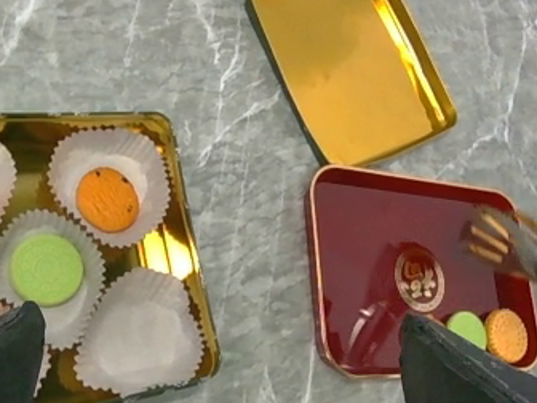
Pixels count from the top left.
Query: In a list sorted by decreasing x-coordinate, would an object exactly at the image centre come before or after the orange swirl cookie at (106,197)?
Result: before
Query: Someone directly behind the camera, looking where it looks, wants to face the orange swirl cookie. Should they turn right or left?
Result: left
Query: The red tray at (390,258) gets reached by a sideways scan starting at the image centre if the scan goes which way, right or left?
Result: right
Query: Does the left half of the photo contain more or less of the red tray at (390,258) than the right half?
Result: less
